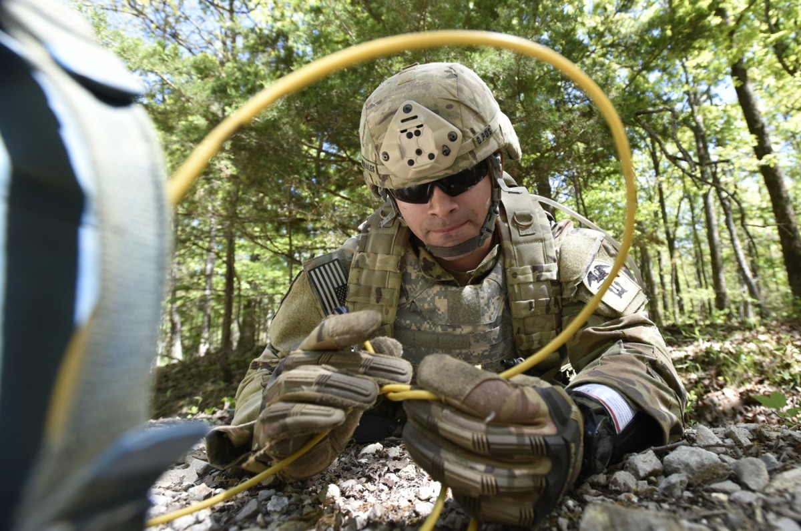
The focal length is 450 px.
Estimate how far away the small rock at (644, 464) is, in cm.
38.5
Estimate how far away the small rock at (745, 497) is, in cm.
31.5
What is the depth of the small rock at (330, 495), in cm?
42.2
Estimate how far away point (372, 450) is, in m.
0.551
